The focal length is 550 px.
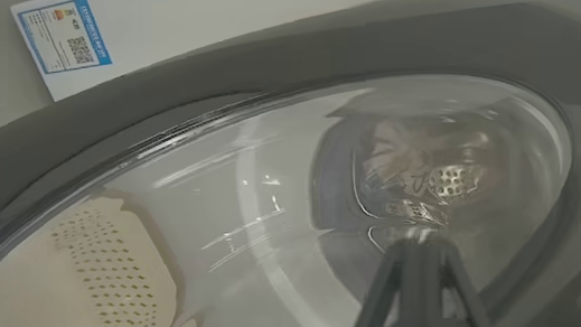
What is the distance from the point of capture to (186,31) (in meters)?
0.528

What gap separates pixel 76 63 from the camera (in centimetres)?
61.7

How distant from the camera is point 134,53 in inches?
22.46

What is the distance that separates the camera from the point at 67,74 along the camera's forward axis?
2.072 feet
